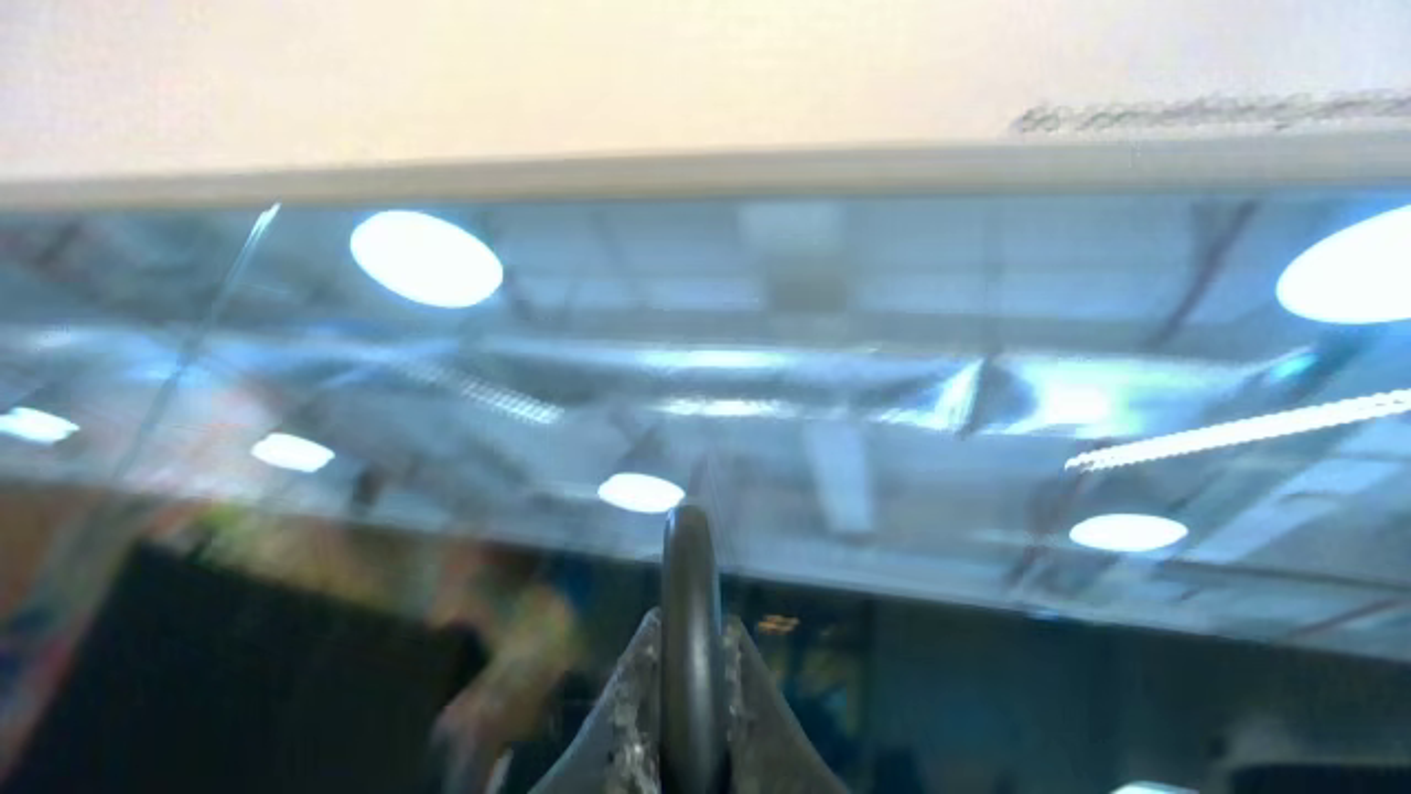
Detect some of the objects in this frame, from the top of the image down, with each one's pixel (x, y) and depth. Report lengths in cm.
- round white ceiling light: [424, 259], 44.4 cm
- round white ceiling light: [1361, 274], 32.9 cm
- round white ceiling light: [283, 451], 80.1 cm

